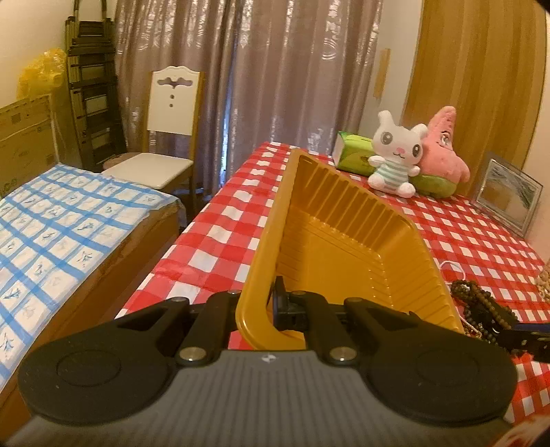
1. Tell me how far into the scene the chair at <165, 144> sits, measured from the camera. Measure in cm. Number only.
165.8
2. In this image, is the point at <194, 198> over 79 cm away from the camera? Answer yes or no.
yes
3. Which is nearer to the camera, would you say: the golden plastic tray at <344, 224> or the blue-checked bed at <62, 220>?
golden plastic tray
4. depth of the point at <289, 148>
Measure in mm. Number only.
683
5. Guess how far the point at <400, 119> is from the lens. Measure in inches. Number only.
24.0
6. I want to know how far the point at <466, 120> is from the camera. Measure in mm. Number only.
534
